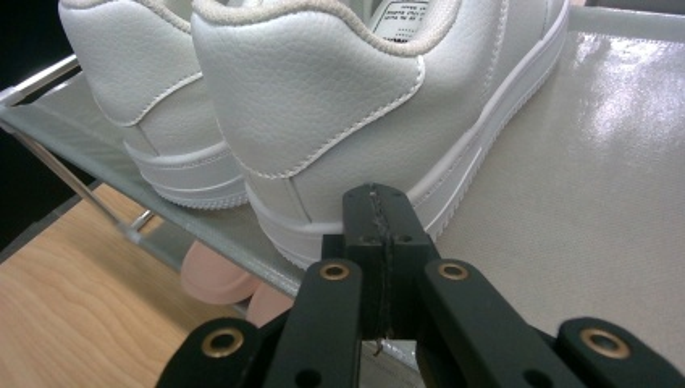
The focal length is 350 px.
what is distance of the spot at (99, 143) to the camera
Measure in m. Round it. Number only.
0.23

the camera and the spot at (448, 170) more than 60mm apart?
Yes

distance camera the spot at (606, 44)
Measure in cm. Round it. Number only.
22

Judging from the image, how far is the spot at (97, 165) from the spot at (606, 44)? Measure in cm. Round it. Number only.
32

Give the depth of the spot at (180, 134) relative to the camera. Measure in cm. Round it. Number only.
14

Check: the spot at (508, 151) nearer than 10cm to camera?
No

